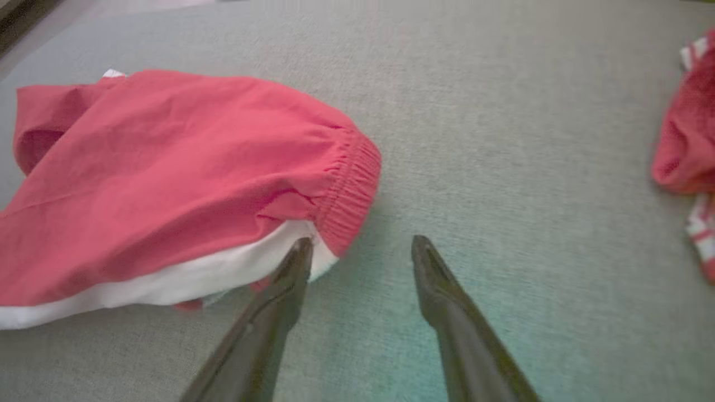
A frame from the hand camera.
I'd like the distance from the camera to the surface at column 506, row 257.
roughly 0.139 m
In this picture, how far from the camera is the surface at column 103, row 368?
roughly 0.159 m
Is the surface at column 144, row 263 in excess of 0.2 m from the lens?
no
